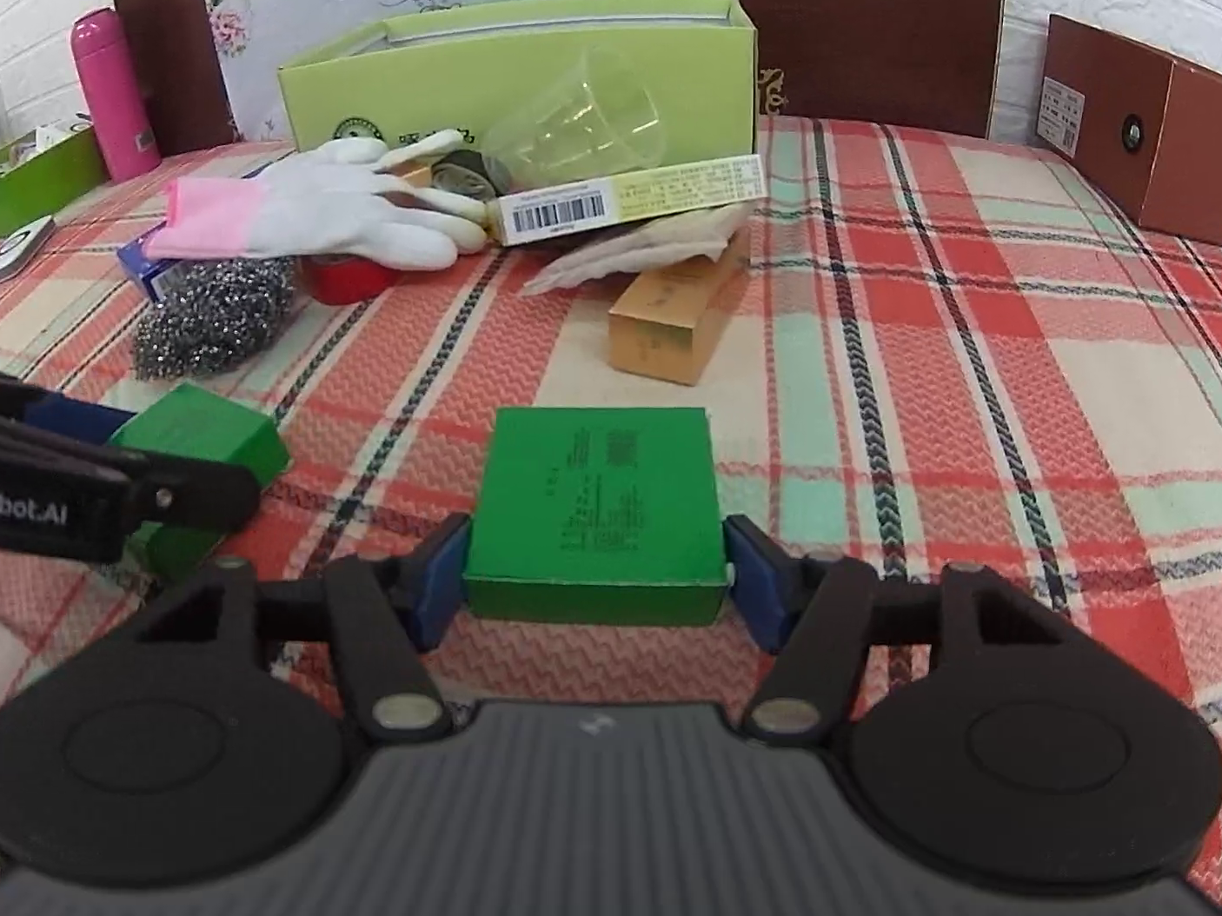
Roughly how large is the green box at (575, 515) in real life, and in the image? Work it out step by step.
Physical size ≈ 5.4 cm
Opposite edges: (475, 515), (719, 517)
Size in the image = √((719 - 475)² + (517 - 515)²) = 244 px
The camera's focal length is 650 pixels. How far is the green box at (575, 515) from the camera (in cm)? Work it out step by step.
Distance = focal length × physical size / size in the image = 650 × 5.4 / 244 = 14.4 cm
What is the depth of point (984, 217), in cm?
30.4
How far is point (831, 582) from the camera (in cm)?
8.6
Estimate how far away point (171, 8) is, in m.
0.477
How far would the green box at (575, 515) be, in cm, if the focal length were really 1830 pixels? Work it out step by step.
Distance = focal length × physical size / size in the image = 1830 × 5.4 / 244 = 40.5 cm
